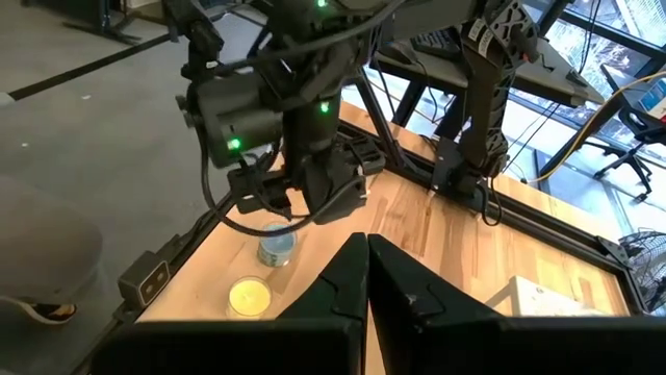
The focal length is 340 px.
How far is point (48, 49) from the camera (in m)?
2.00
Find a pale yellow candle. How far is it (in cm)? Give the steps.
Location: (251, 291)
Edges: (229, 297), (271, 297)
Apparent size = 271 − 229 = 42 px
Actual size ≈ 4.8 cm
Depth = focal length × actual size ÷ apparent size = 340 × 4.8 ÷ 42 = 38.9 cm
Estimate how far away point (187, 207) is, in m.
1.50
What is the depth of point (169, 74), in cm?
217.7
